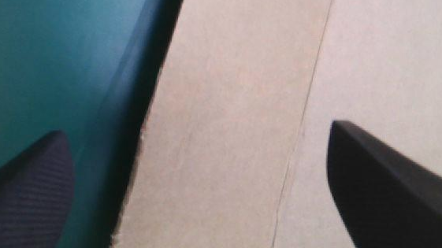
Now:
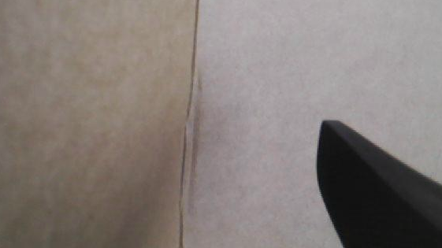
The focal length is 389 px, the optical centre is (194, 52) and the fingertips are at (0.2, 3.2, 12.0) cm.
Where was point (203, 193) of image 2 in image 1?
[293, 212]
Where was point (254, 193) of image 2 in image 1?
[330, 228]
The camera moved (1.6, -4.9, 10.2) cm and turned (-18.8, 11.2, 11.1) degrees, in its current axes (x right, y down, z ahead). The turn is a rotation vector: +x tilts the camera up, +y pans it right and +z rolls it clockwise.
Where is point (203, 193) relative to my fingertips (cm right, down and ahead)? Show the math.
Match in image 1: (293, 212)
Lens distortion: small
With the camera's turn undone = (293, 212) rotated by (18.8, -11.2, -11.1) degrees = (225, 61)
Parallax in y = 61 − 193 = -132 px
Pixels from centre = 61 − 52 = 9 px
Depth = (focal length × move down − pixels from centre × move ahead) ÷ parallax = (389 × (-4.9) − 9 × 10.2) ÷ (-132) = (-1906.1 − 91.8) ÷ (-132) = -1997.9 ÷ (-132) = 15.1 cm
Right of the camera = (x − centre x) × depth ÷ focal length = (203 − 194) × 15.1 ÷ 389 = 0.3 cm
Down from the camera = (y − centre y) × depth ÷ focal length = (193 − 52) × 15.1 ÷ 389 = 5.5 cm
From the fingertips = (right, down, depth) − fingertips = (0.3, 5.5, 15.1) − (0.2, 3.2, 12.0) = (0.1, 2.3, 3.1) cm
Between the fingers? no
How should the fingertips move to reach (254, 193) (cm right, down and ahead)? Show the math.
Match in image 1: (330, 228)
Lens distortion: small
With the camera's turn undone = (330, 228) rotated by (18.8, -11.2, -11.1) degrees = (258, 67)
Parallax in y = 67 − 193 = -126 px
Pixels from centre = 67 − 52 = 15 px
Depth = (focal length × move down − pixels from centre × move ahead) ÷ parallax = (389 × (-4.9) − 15 × 10.2) ÷ (-126) = (-1906.1 − 153) ÷ (-126) = -2059.1 ÷ (-126) = 16.3 cm
Right of the camera = (x − centre x) × depth ÷ focal length = (254 − 194) × 16.3 ÷ 389 = 2.5 cm
Down from the camera = (y − centre y) × depth ÷ focal length = (193 − 52) × 16.3 ÷ 389 = 5.9 cm
From the fingertips = (right, down, depth) − fingertips = (2.5, 5.9, 16.3) − (0.2, 3.2, 12.0) = (2.3, 2.7, 4.3) cm
Between the fingers? no
